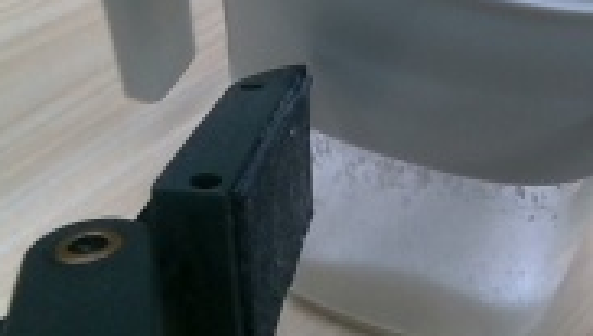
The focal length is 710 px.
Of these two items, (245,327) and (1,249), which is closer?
(245,327)

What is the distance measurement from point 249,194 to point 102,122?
14.0 centimetres

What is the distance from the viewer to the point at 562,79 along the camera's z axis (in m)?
0.09

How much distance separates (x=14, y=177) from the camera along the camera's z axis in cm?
19.8

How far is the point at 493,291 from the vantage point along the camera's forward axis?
15.0 centimetres

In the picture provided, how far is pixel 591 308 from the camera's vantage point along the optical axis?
0.16m

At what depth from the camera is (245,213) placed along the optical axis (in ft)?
0.25

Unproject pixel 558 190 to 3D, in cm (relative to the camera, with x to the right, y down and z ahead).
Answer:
(4.6, 0.4, 12.0)

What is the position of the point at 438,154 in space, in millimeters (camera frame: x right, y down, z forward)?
(25, -2, 121)

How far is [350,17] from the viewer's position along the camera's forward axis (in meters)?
0.10

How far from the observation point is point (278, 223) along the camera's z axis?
0.09m

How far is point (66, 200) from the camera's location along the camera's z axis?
0.19 meters

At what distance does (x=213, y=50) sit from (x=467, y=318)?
116 millimetres

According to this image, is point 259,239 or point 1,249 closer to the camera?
point 259,239

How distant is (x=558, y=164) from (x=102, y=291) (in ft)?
0.24

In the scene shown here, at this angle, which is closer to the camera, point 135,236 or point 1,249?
point 135,236

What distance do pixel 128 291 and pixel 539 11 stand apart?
0.186ft
